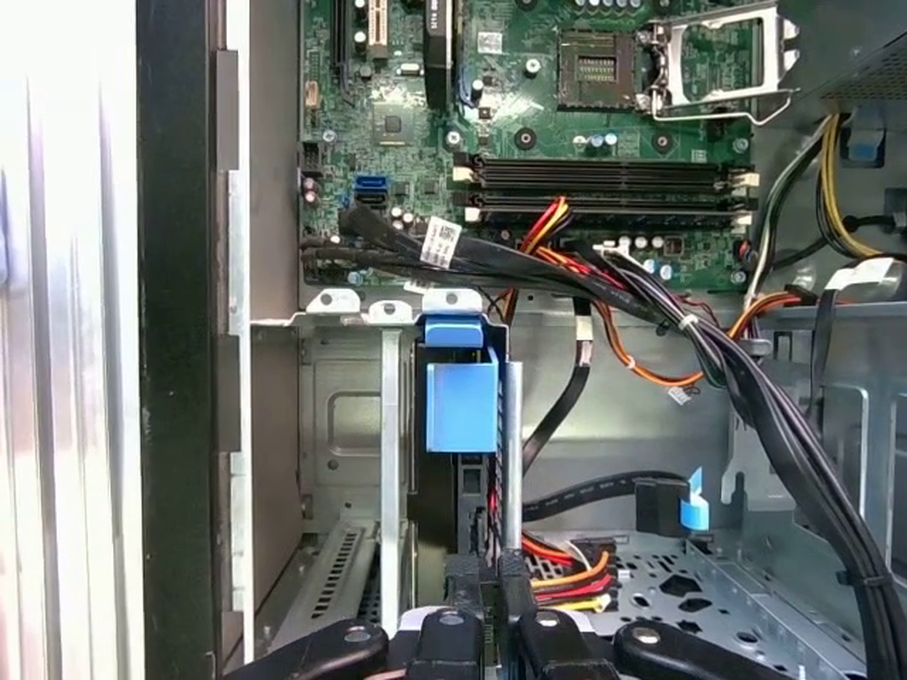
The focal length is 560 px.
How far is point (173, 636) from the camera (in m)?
0.147
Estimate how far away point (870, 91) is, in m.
0.268
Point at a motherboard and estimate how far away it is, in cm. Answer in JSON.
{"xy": [468, 112], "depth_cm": 30.0}
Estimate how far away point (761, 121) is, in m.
0.295
